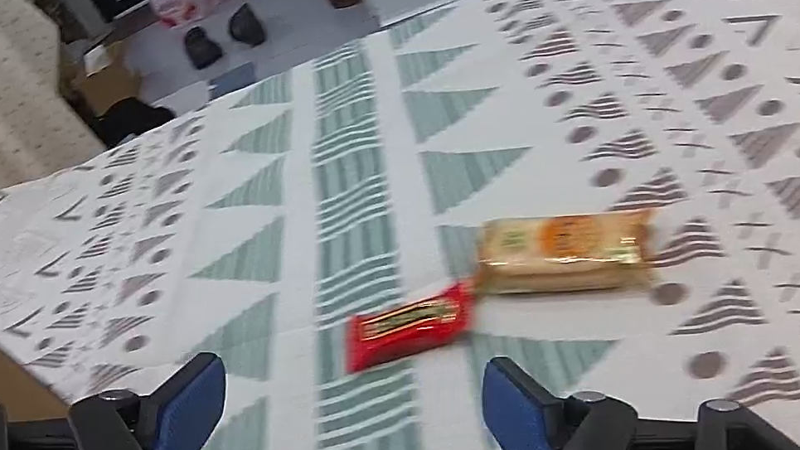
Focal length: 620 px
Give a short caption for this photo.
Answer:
Two wrapped snacks on patterned fabric
The red candy bar seen at [409, 326] — how wide is it in reality? (in cm)
Answer:
2.7
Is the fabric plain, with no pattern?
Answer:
No, it is covered in triangles, stripes, dots and other shapes.
Need depth of the orange biscuit packet seen at [563, 252] from the camera. (in cm)
Answer:
29.3
The red candy bar seen at [409, 326], length end to end? (in cm)
Answer:
7.0
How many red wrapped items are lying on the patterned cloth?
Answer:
There is one red wrapped item on the cloth.
